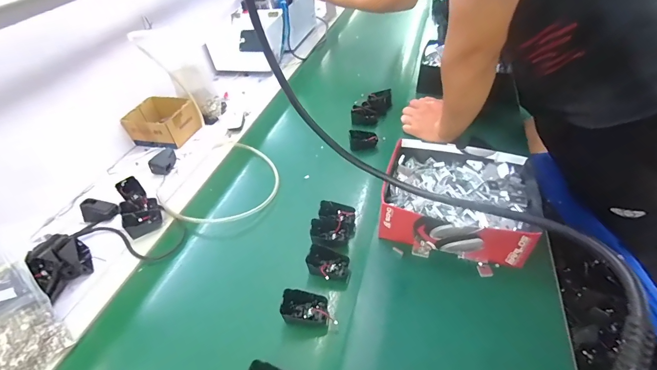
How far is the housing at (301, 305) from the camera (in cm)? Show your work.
Endpoints: (279, 307), (327, 307)
Real size ~ 7.3 cm
Apparent size = 327 - 279 = 48 px
Focal length ~ 340 px
Distance = focal length * real size / apparent size = 340 * 7.3 / 48 = 51.7 cm
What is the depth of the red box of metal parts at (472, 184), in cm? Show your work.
Endpoints: (382, 189), (542, 214)
Real size ~ 29.7 cm
Apparent size = sqrt((542 - 382)**2 + (214 - 189)**2) = 162 px
Distance = focal length * real size / apparent size = 340 * 29.7 / 162 = 62.3 cm
